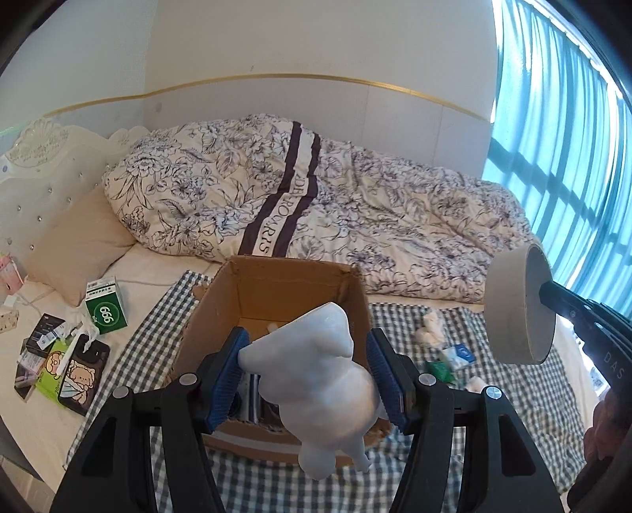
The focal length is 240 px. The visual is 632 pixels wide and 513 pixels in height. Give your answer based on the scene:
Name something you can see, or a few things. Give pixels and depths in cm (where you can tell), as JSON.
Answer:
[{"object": "checked cloth", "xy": [158, 324], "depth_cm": 41.5}, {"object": "green carton", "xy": [107, 312], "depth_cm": 35.5}, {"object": "floral duvet", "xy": [356, 205], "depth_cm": 74.9}, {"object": "tape roll", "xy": [510, 304], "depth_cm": 9.2}, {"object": "cartoon case", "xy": [79, 375]}, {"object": "open cardboard box", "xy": [277, 284], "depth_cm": 40.8}]

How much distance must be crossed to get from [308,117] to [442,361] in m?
1.127

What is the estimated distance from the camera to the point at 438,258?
55.6 centimetres

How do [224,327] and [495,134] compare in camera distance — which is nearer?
[224,327]

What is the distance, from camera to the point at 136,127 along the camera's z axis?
3.151 feet

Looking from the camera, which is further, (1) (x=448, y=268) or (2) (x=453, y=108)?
(2) (x=453, y=108)

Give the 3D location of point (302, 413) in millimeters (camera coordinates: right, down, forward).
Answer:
(-1, 48, 71)

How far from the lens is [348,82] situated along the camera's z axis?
2.891 feet

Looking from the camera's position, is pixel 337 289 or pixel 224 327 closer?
pixel 224 327

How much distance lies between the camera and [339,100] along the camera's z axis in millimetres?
941

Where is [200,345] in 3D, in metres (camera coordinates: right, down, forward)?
(-0.134, 0.095, 0.278)

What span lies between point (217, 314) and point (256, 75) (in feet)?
3.868

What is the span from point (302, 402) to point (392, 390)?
0.031 meters

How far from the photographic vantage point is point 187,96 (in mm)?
973

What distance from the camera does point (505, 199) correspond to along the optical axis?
2.132 ft

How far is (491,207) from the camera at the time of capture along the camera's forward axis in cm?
64.3

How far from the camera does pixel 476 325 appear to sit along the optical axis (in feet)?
1.532

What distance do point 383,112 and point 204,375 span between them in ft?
4.068
